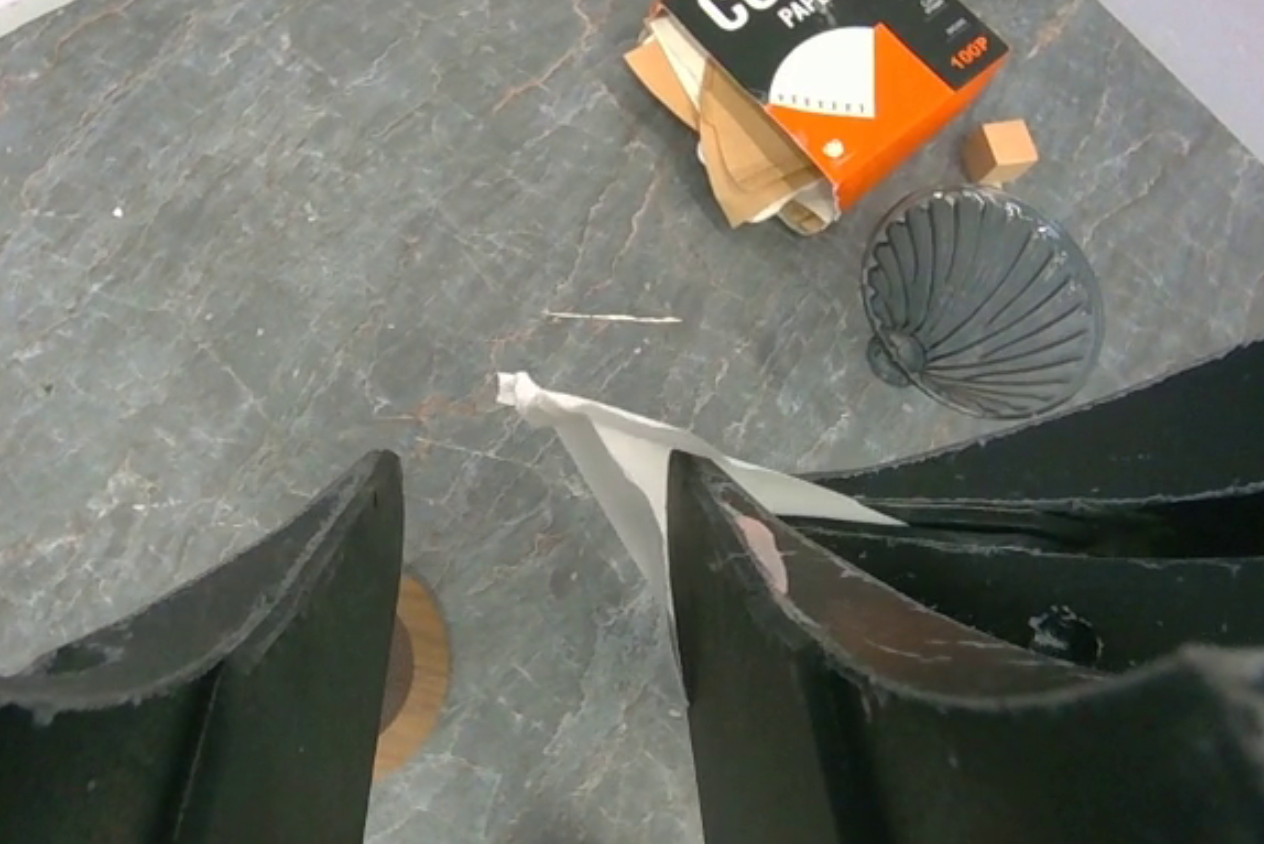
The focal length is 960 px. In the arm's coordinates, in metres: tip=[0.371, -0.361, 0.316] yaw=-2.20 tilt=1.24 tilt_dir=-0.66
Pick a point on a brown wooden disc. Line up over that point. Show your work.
Brown wooden disc: at (421, 637)
Going straight down, the gripper lands at: (486, 629)
Offset right in the image: about -0.028 m
Offset up in the image: about -0.006 m
Image right, in the arm's axes = (cos(yaw), sin(yaw)) = (cos(-2.20), sin(-2.20)) = (-0.589, -0.808)
Image up, in the arm's axes = (-sin(yaw), cos(yaw)) = (0.808, -0.589)
Move = offset right * image right + offset up * image up = -0.028 * (-0.589, -0.808) + (-0.006) * (0.808, -0.589) = (0.012, 0.026) m
Goal = tip + move = (0.371, -0.361) + (0.012, 0.026) = (0.383, -0.335) m
Distance to move = sqrt(0.012^2 + 0.026^2) = 0.029 m
Lined up to begin with (within 0.02 m)? 0.029 >= 0.02, so no
